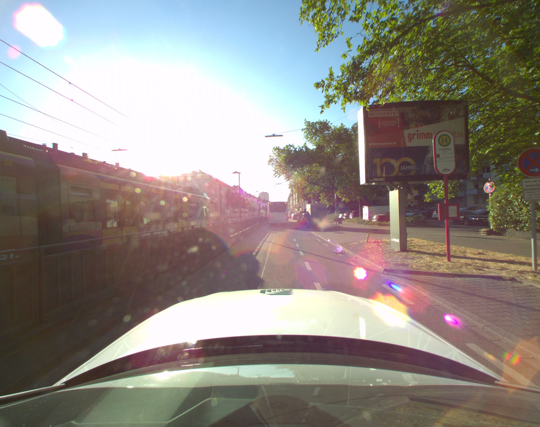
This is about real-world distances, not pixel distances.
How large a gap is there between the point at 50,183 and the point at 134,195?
2849mm

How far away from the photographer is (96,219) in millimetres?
6085

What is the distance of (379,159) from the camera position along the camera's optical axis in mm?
7475

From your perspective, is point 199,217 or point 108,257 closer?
point 108,257

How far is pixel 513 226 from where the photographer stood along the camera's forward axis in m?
9.41

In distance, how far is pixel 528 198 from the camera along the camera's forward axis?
8.59 meters

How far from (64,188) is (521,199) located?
16.6 meters

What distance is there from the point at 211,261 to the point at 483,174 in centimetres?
5146

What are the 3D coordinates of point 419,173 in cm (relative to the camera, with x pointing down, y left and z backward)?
(-140, -532, -738)

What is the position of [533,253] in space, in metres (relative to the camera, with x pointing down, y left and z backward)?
(1.29, -8.37, -6.52)

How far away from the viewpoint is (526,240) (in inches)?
339

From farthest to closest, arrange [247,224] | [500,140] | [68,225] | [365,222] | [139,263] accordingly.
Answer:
[365,222], [247,224], [500,140], [68,225], [139,263]

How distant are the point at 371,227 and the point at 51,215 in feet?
62.0

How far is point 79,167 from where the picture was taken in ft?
19.2

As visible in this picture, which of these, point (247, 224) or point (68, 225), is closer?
point (68, 225)

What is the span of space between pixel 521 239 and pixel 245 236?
44.1 ft

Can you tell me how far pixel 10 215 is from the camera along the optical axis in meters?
5.70

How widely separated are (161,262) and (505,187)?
1491 cm

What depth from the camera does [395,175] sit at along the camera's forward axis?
743 cm

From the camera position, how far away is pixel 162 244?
4.95 metres

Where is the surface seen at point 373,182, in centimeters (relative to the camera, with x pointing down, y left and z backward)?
(-106, -366, -744)

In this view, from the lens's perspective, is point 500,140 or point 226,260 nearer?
point 226,260

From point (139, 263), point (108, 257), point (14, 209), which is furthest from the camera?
point (14, 209)
